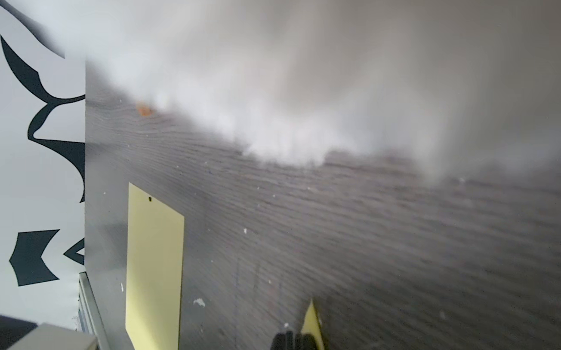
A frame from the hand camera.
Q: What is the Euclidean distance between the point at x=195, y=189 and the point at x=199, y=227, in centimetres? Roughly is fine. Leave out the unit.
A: 2
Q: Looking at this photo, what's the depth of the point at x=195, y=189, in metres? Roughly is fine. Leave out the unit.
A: 0.17
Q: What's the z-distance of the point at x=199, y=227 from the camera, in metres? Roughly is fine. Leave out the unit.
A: 0.17
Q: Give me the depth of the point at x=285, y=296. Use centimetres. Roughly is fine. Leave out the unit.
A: 11
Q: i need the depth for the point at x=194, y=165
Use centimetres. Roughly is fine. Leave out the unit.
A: 17
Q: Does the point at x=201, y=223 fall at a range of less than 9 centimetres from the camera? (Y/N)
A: N
